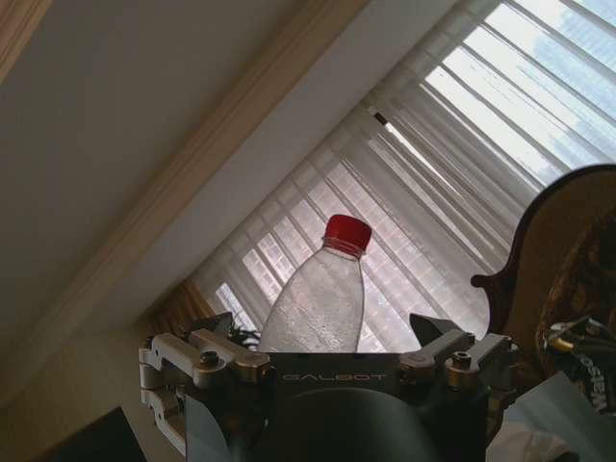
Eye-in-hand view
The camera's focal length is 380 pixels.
The range from the camera to point (115, 171) is 1.97 m.
The range from the camera to point (527, 169) is 2.25 m.
The range from the camera to point (319, 38) is 1.87 m.
